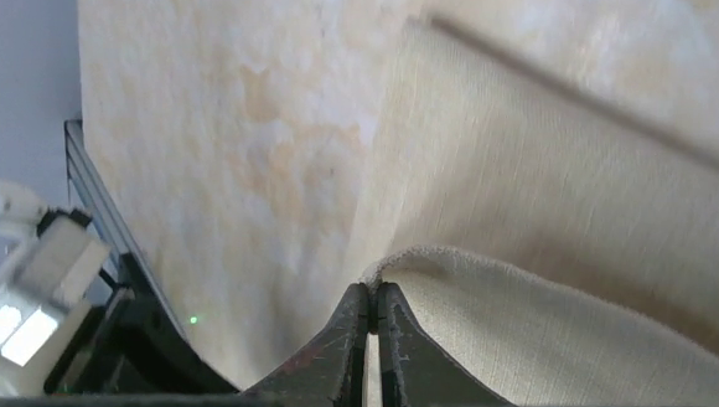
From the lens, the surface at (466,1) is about 162 millimeters away.
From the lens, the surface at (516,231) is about 159 millimeters away.
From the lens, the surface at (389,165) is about 200 millimeters away.
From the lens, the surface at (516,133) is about 153 millimeters away.
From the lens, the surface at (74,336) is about 229 millimeters away.
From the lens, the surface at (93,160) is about 571 millimeters away.
